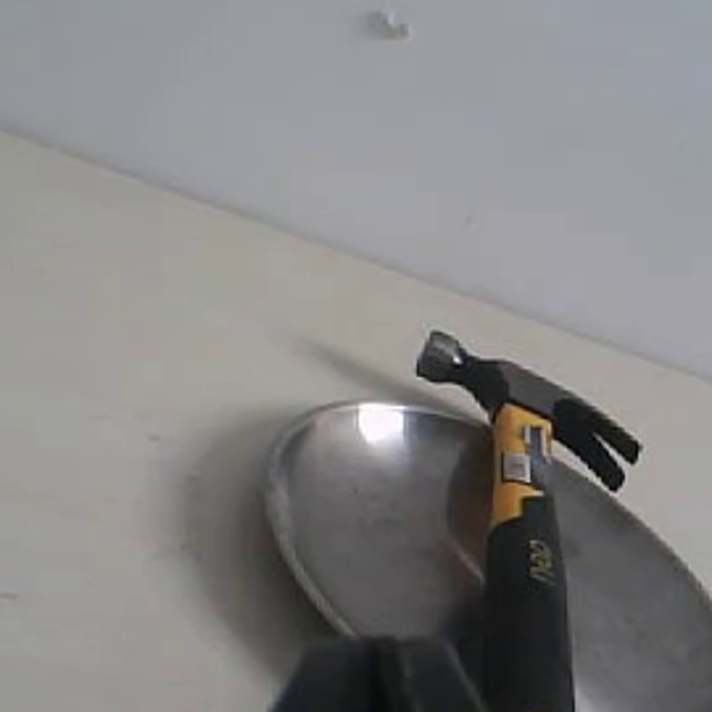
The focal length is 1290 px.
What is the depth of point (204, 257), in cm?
63.3
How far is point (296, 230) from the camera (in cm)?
70.4
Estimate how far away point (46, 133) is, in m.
0.659
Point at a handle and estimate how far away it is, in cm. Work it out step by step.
Position in the image: (523, 681)
Edge pixels: (486, 626), (565, 617)
Size in pixels = sqrt((565 - 486)^2 + (626 - 617)^2) = 80 px
True size ≈ 2.5 cm
Depth = focal length * true size / size in pixels = 1290 * 2.5 / 80 = 40.3 cm
